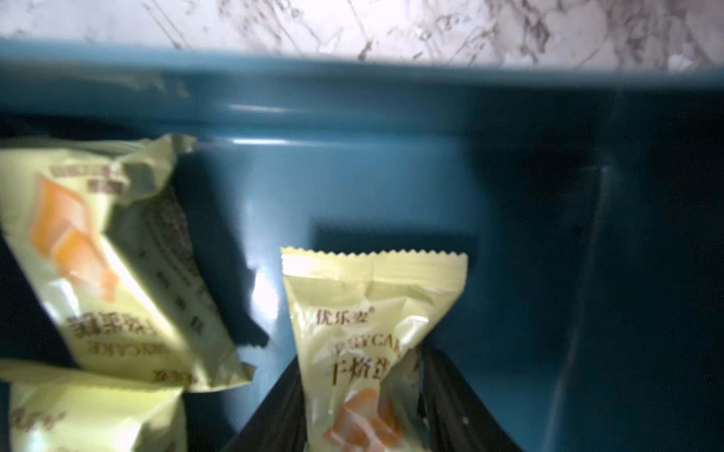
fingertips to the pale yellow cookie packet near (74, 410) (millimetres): 81
